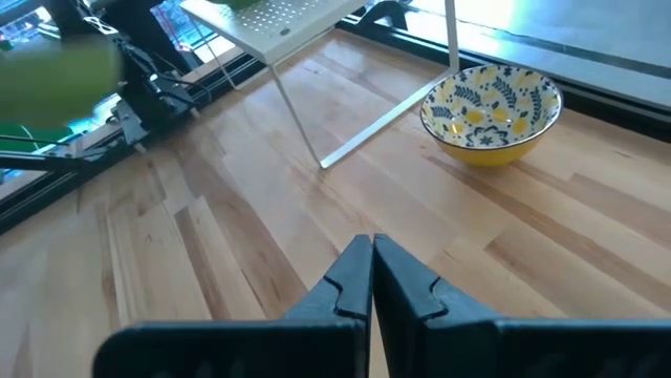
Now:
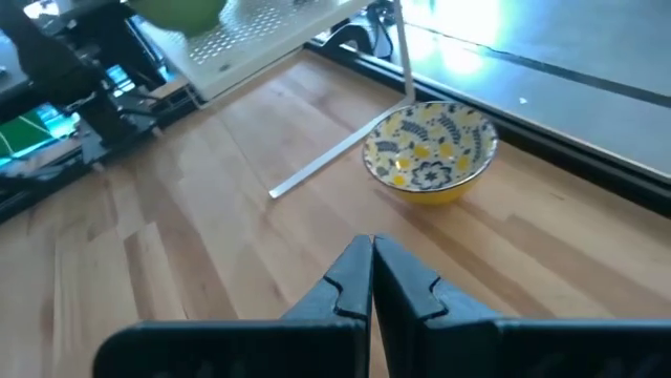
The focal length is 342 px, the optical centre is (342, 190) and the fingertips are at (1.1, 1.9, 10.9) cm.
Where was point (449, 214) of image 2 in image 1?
[508, 176]
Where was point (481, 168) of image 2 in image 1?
[544, 127]
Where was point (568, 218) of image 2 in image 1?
[639, 175]
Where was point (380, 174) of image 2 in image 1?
[437, 138]
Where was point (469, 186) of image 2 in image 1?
[528, 147]
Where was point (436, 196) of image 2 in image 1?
[498, 155]
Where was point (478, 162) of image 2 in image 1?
[538, 123]
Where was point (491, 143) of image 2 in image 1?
[554, 101]
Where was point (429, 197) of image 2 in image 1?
[490, 156]
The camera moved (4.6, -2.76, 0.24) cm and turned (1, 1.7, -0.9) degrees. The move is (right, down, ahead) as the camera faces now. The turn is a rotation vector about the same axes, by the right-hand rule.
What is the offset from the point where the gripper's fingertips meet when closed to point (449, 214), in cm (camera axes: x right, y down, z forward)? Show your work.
Same point in image 1: (508, 176)
Lens distortion: small
Without the rotation = (508, 176) rotated by (-1, -1.7, 0.9) degrees = (496, 185)
Disparity in x = 496 - 449 = 47 px
Pixels from centre = 496 - 342 = 154 px
Depth = (focal length · move right - pixels from centre · move ahead) / disparity = (342 · 4.6 - 154 · 0.24) / 47 = (1573.2 - 36.96) / 47 = 1536.24 / 47 = 32.7 cm
Right of the camera = (x - centre x) · depth / focal length = (449 - 342) · 32.7 / 342 = 10.2 cm
Down from the camera = (y - centre y) · depth / focal length = (214 - 190) · 32.7 / 342 = 2.3 cm
Offset = (right, down, depth) - fingertips = (10.2, 2.3, 32.7) - (1.1, 1.9, 10.9) = (9.1, 0.4, 21.8) cm
If I closed now, would that point be between the fingertips? no
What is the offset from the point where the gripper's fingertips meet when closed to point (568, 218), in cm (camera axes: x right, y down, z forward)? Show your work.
Same point in image 1: (639, 175)
Lens distortion: small
Without the rotation = (639, 175) rotated by (-1, -1.7, 0.9) degrees = (622, 186)
Disparity in x = 622 - 568 = 54 px
Pixels from centre = 622 - 342 = 280 px
Depth = (focal length · move right - pixels from centre · move ahead) / disparity = (342 · 4.6 - 280 · 0.24) / 54 = (1573.2 - 67.2) / 54 = 1506 / 54 = 27.9 cm
Right of the camera ≈ 18.8 cm
Down from the camera ≈ 2.4 cm
Offset = (right, down, depth) - fingertips = (18.8, 2.4, 27.9) - (1.1, 1.9, 10.9) = (17.7, 0.5, 17.0) cm
If I closed now, would that point be between the fingertips? no
